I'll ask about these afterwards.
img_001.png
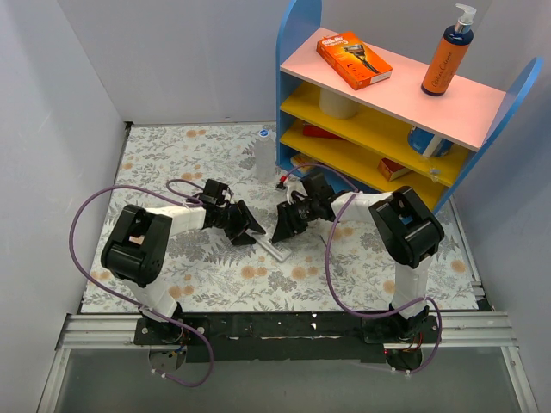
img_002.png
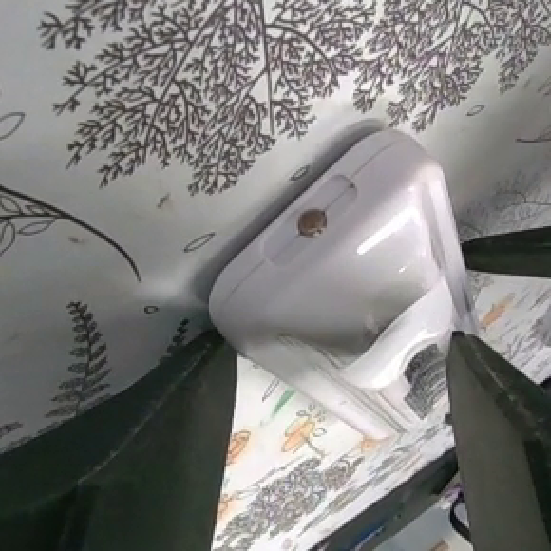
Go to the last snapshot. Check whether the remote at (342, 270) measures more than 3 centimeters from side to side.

Yes

